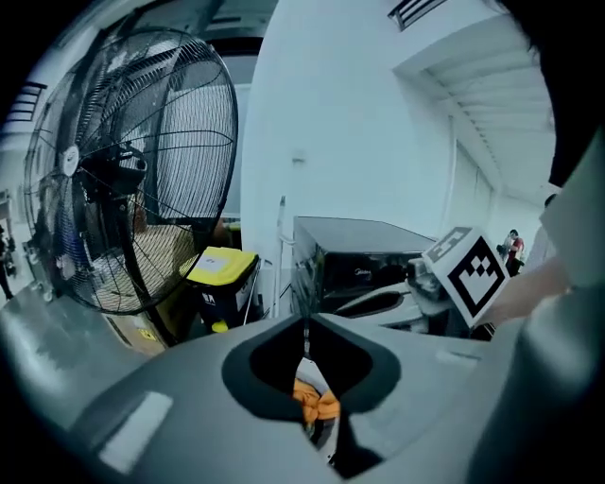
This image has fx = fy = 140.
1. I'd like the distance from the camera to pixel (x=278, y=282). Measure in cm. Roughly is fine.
approximately 58 cm
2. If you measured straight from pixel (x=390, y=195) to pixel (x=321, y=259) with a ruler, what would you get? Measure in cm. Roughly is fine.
approximately 118 cm
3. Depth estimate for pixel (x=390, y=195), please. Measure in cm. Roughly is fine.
approximately 113 cm
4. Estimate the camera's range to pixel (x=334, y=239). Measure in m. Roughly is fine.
approximately 0.40 m
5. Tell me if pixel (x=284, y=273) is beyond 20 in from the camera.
yes
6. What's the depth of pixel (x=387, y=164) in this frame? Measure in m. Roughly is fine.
approximately 1.02 m
